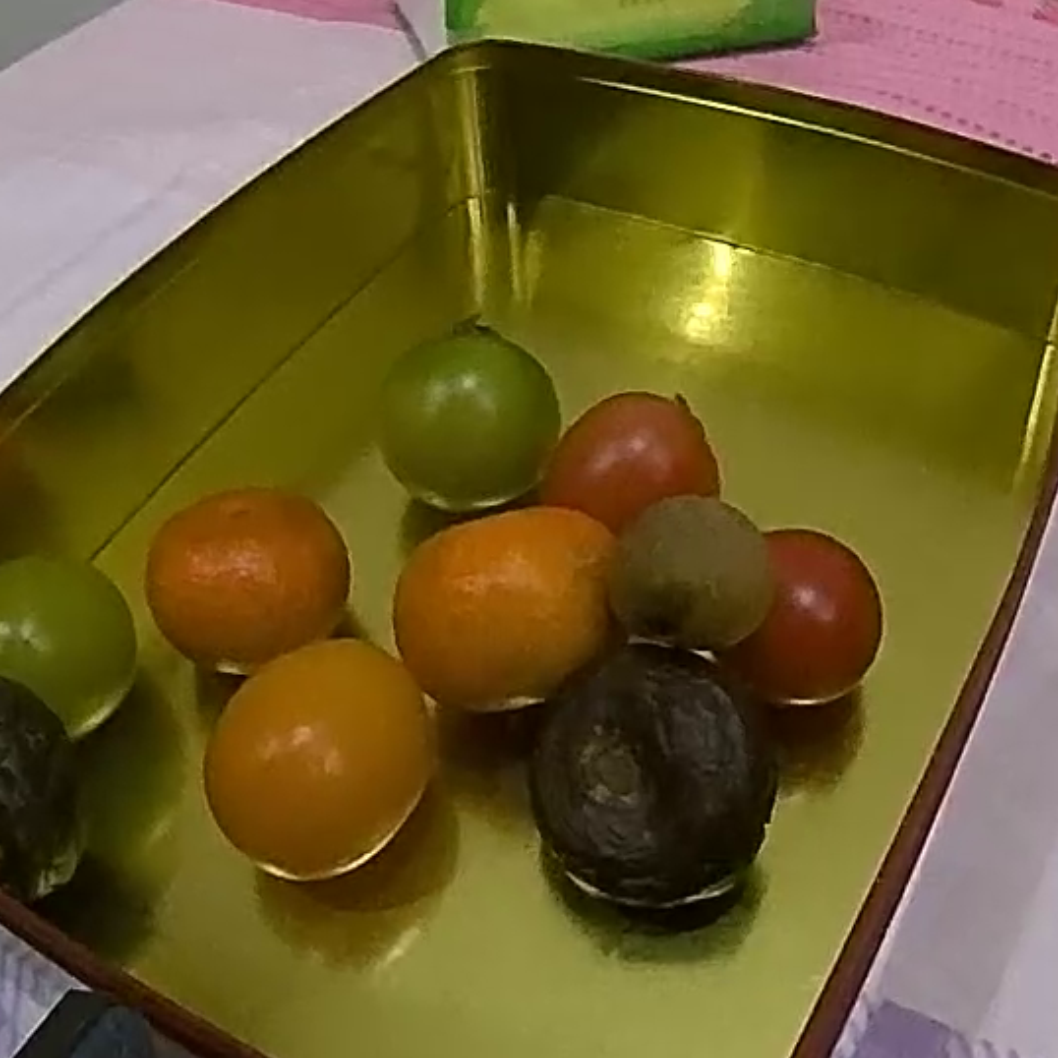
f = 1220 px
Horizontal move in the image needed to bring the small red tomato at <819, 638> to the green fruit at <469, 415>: left.
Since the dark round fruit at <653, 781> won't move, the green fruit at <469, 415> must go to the right in the image to meet it.
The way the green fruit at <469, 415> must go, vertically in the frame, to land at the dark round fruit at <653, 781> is down.
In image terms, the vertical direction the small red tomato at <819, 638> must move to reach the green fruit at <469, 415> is up.
